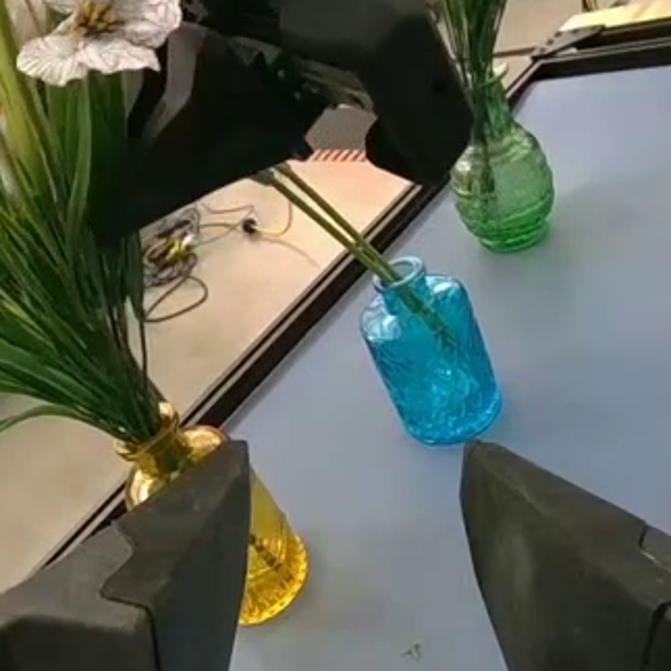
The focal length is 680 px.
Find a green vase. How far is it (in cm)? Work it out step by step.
Pixel: (501, 171)
Endpoints: (471, 103), (524, 245)
Size in pixels = √((524 - 471)² + (245 - 103)²) = 152 px
Actual size ≈ 11.4 cm
Distance from the camera = focal length · actual size / size in pixels = 680 · 11.4 / 152 = 51.0 cm
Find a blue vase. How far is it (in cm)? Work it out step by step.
Pixel: (418, 320)
Endpoints: (379, 370), (477, 331)
Size in pixels = √((477 - 379)² + (370 - 331)²) = 105 px
Actual size ≈ 5.9 cm
Distance from the camera = focal length · actual size / size in pixels = 680 · 5.9 / 105 = 38.2 cm
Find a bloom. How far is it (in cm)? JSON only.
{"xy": [121, 21], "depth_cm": 18.6}
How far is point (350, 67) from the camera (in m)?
0.16
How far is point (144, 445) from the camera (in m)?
0.31
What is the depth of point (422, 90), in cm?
17.4
